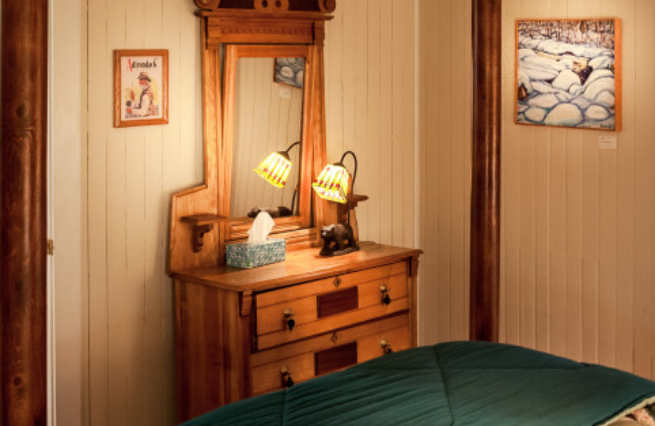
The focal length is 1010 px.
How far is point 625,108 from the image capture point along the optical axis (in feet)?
14.1

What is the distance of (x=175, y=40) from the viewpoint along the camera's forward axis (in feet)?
13.3

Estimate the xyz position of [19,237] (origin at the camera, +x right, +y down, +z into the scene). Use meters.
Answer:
(-0.70, 0.06, 2.32)

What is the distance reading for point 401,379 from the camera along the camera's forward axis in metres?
2.70

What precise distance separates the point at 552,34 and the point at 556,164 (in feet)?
1.91

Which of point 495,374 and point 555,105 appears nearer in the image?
point 495,374

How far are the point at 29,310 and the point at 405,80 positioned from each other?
3036mm

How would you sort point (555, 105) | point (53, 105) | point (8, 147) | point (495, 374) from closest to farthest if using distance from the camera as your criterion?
point (8, 147), point (495, 374), point (53, 105), point (555, 105)

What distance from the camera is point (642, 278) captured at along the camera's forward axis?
4300mm

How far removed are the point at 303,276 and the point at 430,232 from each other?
1.26 m

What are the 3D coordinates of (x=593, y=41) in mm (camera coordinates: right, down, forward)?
(1160, -748, 4345)

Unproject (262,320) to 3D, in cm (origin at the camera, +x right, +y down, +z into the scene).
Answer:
(-25, 42, 393)

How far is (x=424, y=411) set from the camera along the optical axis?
2.46 metres

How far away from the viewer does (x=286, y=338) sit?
4.03 meters

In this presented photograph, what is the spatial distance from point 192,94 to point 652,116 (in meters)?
1.93

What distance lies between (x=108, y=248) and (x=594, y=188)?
6.89 feet

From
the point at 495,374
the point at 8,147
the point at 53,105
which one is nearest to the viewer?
the point at 8,147

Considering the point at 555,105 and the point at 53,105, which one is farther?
the point at 555,105

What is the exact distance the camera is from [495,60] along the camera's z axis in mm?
3195

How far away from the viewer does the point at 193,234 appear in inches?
162

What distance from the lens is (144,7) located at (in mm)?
3948

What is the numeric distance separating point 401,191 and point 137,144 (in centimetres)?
157

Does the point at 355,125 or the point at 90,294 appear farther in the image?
the point at 355,125
